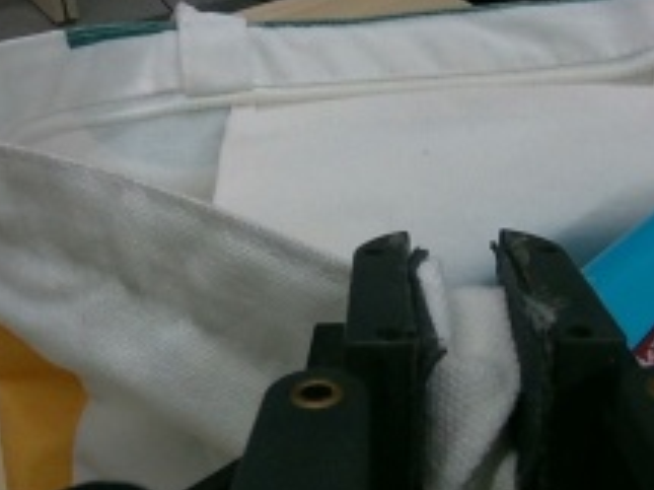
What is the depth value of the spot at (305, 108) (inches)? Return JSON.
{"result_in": 8}
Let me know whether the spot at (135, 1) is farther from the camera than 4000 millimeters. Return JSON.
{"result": false}
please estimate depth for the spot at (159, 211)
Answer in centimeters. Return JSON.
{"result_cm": 12}
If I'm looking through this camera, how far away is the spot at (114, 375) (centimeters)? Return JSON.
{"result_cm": 14}
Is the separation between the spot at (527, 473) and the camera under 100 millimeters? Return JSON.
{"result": true}
